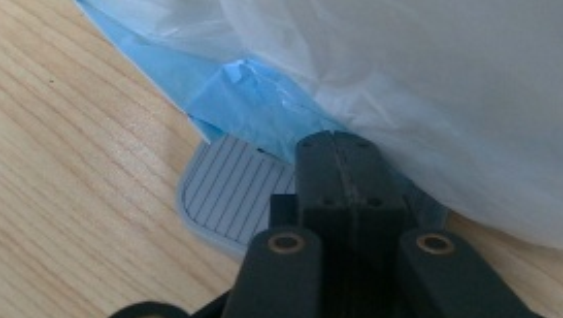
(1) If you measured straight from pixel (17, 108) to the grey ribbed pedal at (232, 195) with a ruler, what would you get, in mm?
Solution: It's about 89 millimeters.
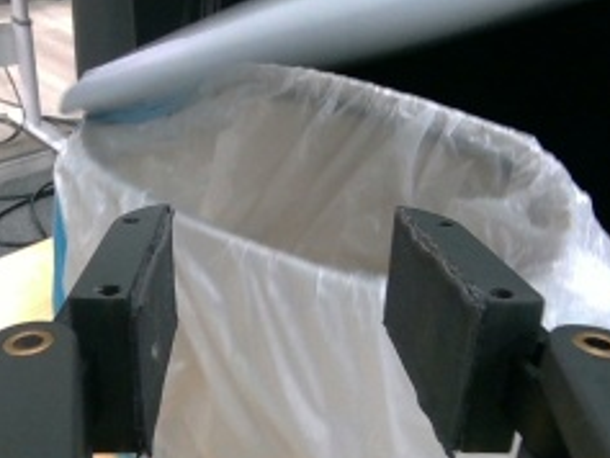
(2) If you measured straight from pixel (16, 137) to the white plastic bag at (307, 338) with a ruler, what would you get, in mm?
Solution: It's about 2128 millimeters.
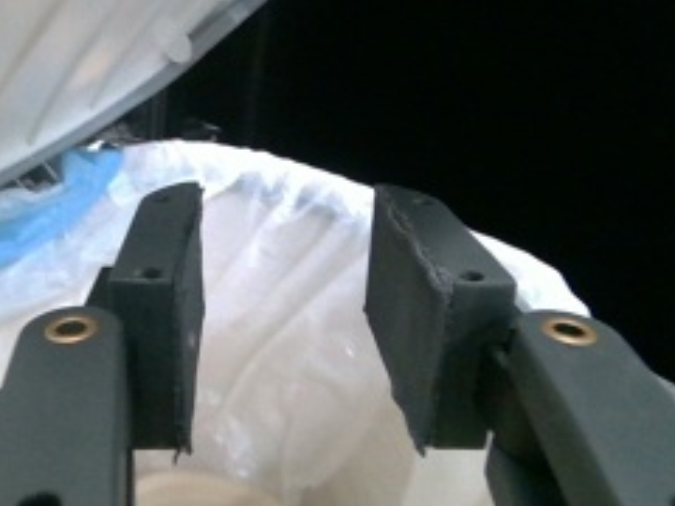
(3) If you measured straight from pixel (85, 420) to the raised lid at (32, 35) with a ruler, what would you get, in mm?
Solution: It's about 110 millimeters.
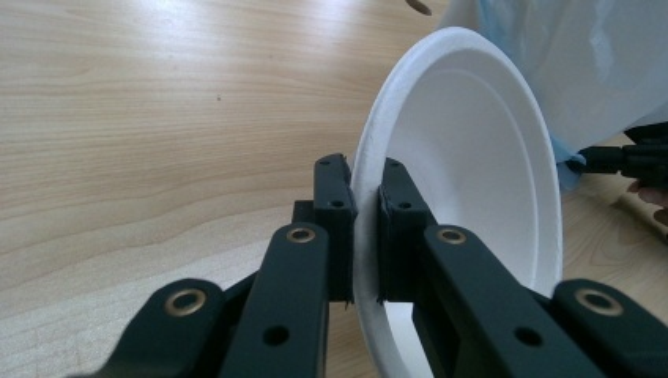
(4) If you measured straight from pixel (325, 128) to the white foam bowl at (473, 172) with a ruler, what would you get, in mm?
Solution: It's about 115 millimeters.
